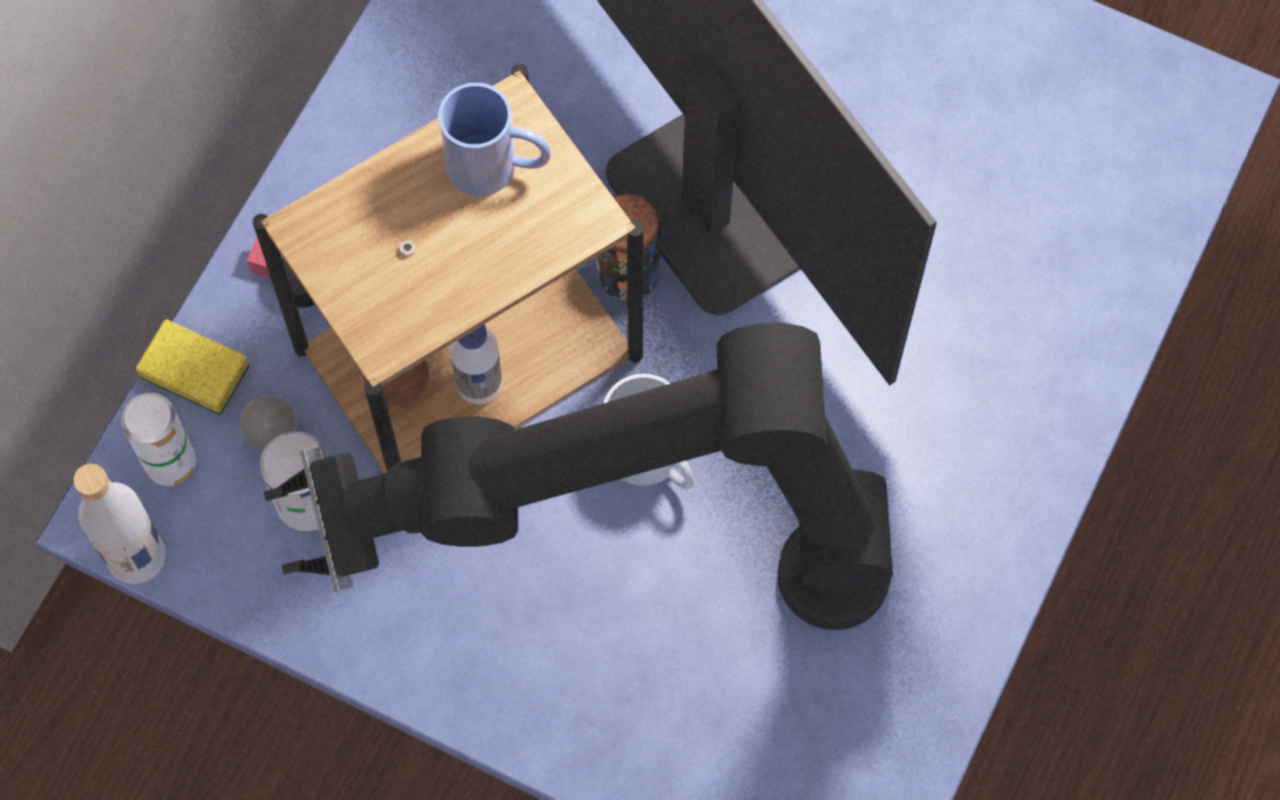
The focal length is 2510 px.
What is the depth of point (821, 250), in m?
2.455
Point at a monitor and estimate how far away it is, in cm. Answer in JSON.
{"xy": [769, 174], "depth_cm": 246.8}
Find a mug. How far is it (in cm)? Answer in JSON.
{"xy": [483, 140], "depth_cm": 236.7}
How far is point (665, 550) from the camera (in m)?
2.550
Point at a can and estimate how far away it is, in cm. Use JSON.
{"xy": [158, 439], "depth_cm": 245.3}
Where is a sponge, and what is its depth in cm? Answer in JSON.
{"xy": [192, 367], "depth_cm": 259.4}
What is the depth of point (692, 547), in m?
2.551
